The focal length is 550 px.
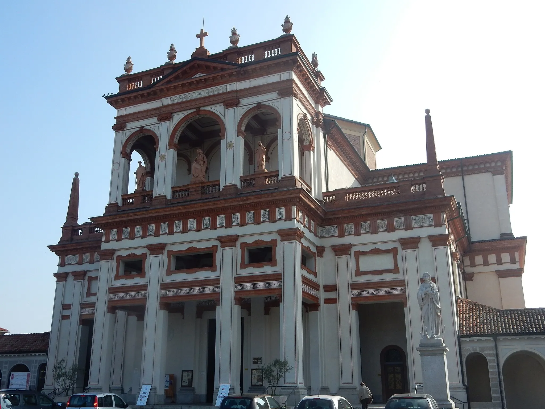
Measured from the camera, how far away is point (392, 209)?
26406 mm

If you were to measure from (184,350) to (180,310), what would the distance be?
206 cm

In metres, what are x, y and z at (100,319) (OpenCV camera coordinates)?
(-8.37, 5.59, 26.88)

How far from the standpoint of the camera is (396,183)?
26828 mm

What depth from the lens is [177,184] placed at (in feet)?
105

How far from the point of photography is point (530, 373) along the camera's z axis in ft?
89.8

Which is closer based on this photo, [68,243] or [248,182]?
[248,182]

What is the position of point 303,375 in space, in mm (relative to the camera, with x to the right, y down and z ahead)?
(1378, 7587, 24516)

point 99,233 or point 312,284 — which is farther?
point 99,233

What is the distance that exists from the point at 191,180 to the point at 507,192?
23791 millimetres

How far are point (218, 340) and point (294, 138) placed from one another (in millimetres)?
9957

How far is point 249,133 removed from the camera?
31.2 meters

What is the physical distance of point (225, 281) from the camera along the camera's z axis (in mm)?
25172

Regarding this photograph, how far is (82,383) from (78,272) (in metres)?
6.23

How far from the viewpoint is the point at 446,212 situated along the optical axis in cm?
2597

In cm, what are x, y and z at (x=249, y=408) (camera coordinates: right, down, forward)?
(-67, 595, 1606)

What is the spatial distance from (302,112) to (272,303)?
972 cm

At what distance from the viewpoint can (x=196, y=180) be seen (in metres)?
27.6

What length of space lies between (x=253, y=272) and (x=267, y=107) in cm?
823

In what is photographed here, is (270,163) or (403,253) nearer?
(403,253)

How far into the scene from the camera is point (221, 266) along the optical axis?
25516 millimetres
